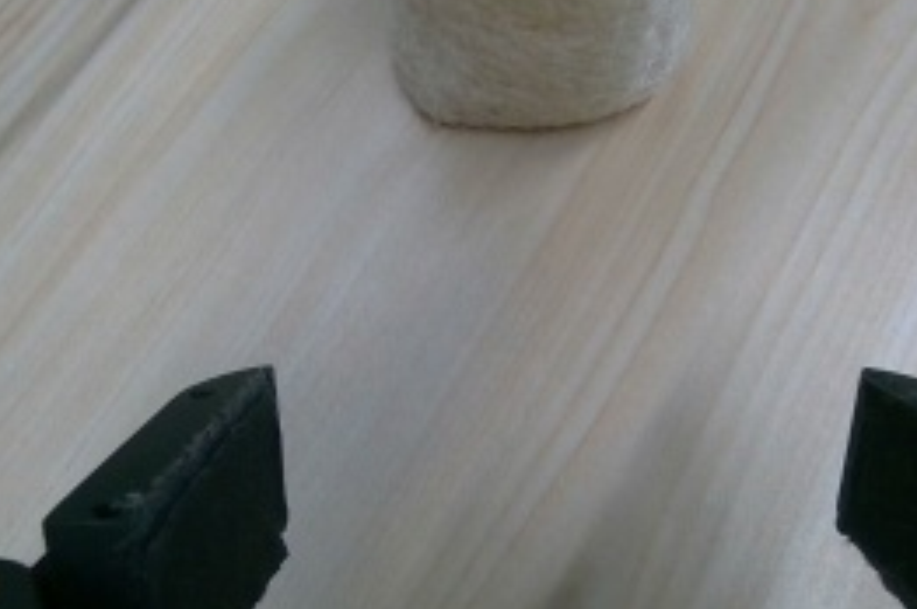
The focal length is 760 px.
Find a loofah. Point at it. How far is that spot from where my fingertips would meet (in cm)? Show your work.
Where the fingertips would meet: at (562, 414), depth ≈ 11.4 cm
Loofah: at (540, 26), depth ≈ 12.8 cm
Ahead = object depth − fingertip depth = 12.8 − 11.4 = 1.4 cm
Right of the fingertips ≈ -0.2 cm
Down from the fingertips ≈ -6.5 cm
Distance = √(ahead² + right² + down²) = √(1.4² + (-0.2)² + (-6.5)²) = 6.7 cm
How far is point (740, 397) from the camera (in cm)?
14.7
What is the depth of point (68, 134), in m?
0.167
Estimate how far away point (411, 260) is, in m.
0.157
